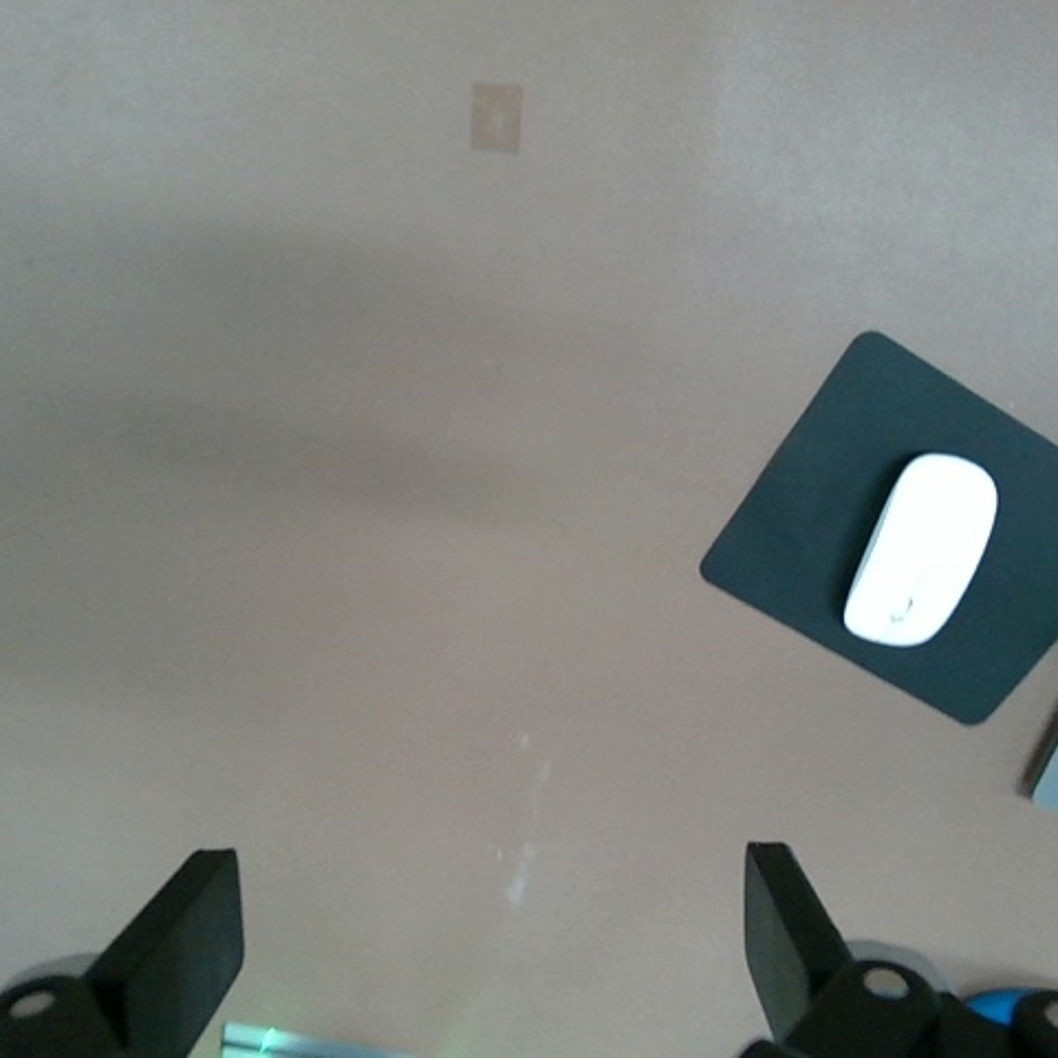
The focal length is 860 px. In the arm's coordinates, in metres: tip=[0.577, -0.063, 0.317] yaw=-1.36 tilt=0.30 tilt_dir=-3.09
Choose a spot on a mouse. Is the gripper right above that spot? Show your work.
Mouse: at (922, 549)
Where the gripper would land: (557, 431)
Offset right in the image ≈ 0.195 m
Offset up in the image ≈ -0.062 m
Image right, in the arm's axes = (cos(yaw), sin(yaw)) = (cos(-1.36), sin(-1.36)) = (0.209, -0.978)
Image up, in the arm's axes = (-sin(yaw), cos(yaw)) = (0.978, 0.209)
Move = offset right · image right + offset up · image up = 0.195 · (0.209, -0.978) + (-0.062) · (0.978, 0.209) = (-0.020, -0.204) m
New position = tip + move = (0.577, -0.063) + (-0.020, -0.204) = (0.557, -0.267) m
Distance to move = √((-0.020)² + (-0.204)²) = 0.205 m
Lined up (within 0.02 m)? 0.205 ≥ 0.02, so no
